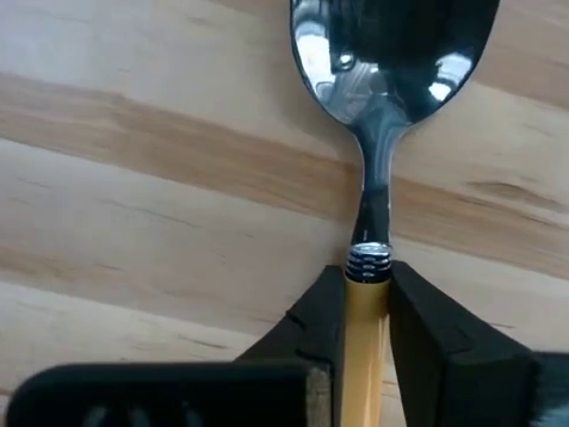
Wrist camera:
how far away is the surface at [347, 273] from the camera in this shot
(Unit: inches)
Somewhere near 3.9 in.
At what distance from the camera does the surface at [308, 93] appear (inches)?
Around 3.7 in.
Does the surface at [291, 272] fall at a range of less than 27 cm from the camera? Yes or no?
Yes
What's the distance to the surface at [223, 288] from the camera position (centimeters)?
I'd say 11.7 cm.
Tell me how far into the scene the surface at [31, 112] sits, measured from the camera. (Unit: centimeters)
That's 10.2 cm.
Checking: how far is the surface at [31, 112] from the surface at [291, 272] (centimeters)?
Around 7.7 cm, point to point.
